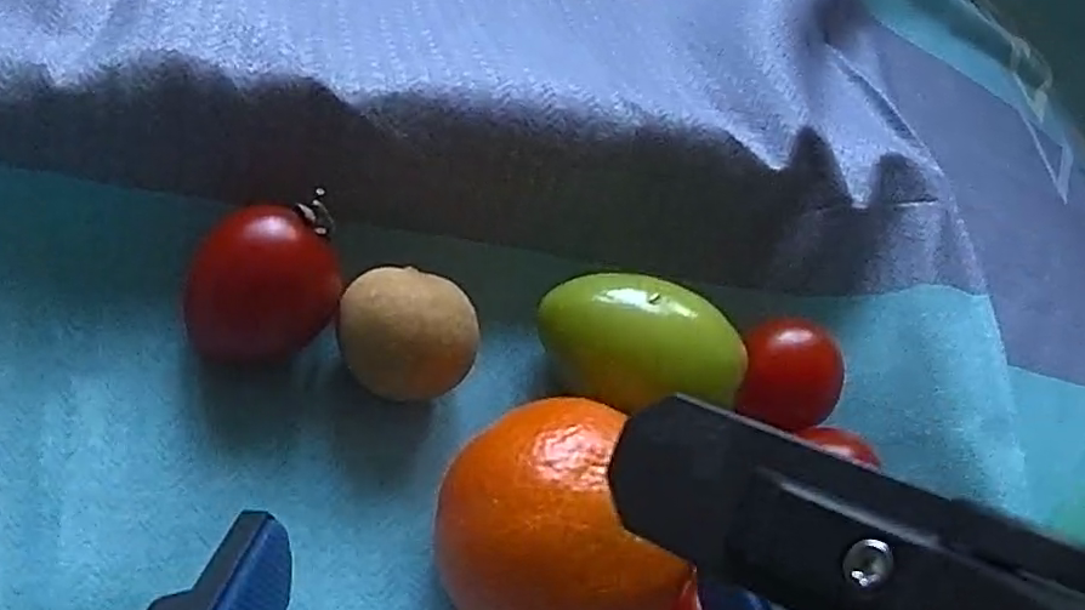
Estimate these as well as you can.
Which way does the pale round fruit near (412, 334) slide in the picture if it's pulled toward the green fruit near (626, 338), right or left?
Right
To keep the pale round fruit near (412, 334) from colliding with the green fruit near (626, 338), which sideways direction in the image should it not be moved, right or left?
Right
